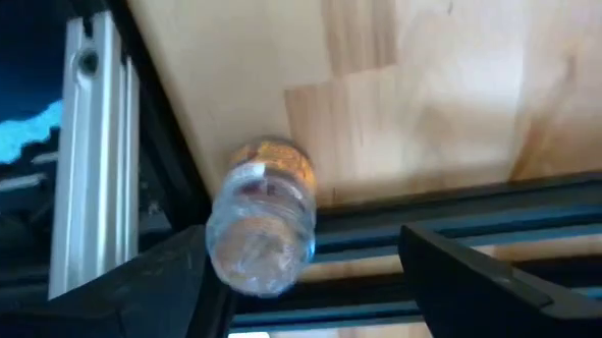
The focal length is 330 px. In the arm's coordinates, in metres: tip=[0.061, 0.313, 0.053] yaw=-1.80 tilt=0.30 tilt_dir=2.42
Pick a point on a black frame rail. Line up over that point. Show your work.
Black frame rail: at (533, 216)
Going straight down, the gripper lands at: (310, 219)
Gap right in the picture ≈ 0.094 m
Gap up in the picture ≈ -0.016 m
Picture right, in the arm's axes = (cos(yaw), sin(yaw)) = (cos(-1.80), sin(-1.80)) = (-0.227, -0.974)
Picture up, in the arm's axes = (-sin(yaw), cos(yaw)) = (0.974, -0.227)
Move = gap right · picture right + gap up · picture up = 0.094 · (-0.227, -0.974) + (-0.016) · (0.974, -0.227) = (-0.037, -0.088) m
Goal = tip + move = (0.061, 0.313) + (-0.037, -0.088) = (0.024, 0.225) m
Distance to move = √((-0.037)² + (-0.088)²) = 0.095 m
Already lined up (within 0.02 m)? 0.095 ≥ 0.02, so no
